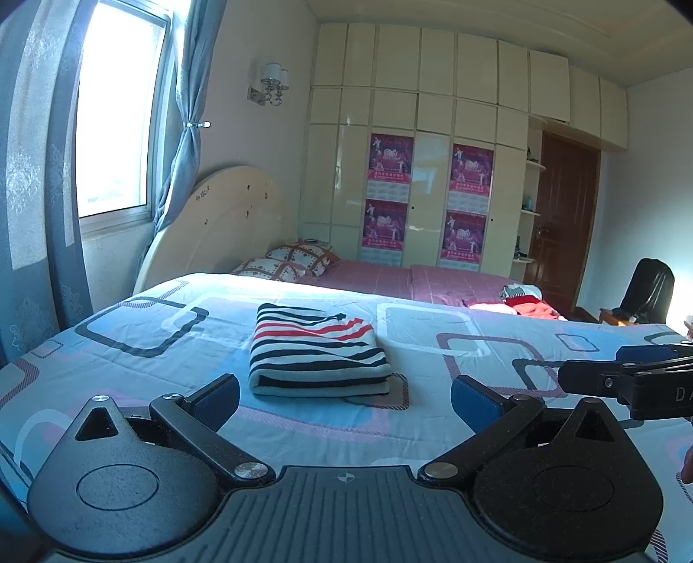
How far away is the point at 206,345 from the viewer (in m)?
0.585

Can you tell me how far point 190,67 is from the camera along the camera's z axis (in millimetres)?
994

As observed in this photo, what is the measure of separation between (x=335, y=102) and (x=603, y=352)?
9.600ft

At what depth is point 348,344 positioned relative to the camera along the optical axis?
0.570m

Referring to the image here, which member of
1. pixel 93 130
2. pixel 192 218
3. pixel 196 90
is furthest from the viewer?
pixel 192 218

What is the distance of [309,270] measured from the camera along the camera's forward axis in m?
2.130

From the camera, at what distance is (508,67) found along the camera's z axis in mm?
2234

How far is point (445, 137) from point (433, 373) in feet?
8.945

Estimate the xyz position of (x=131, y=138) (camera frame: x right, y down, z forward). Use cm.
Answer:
(-86.6, -65.6, 98.3)

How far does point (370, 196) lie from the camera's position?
292.5 cm

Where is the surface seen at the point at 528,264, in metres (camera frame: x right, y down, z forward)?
(2.064, -0.424, 3.286)

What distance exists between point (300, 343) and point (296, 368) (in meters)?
0.074

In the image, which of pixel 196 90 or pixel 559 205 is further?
pixel 559 205

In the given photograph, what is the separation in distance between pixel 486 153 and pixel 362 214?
1.332 m

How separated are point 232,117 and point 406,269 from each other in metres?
1.651

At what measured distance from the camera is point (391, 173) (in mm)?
2821

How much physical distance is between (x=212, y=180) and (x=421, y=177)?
1992mm

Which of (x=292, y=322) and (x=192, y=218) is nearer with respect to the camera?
(x=292, y=322)

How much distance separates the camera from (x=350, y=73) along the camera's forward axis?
253.2cm

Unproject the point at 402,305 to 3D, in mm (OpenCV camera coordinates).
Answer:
(154, 9, 899)

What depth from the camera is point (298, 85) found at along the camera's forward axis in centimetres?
233.3

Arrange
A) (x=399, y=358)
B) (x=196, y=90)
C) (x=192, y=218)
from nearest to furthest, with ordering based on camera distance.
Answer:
(x=399, y=358) → (x=196, y=90) → (x=192, y=218)

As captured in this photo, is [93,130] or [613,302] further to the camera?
[613,302]
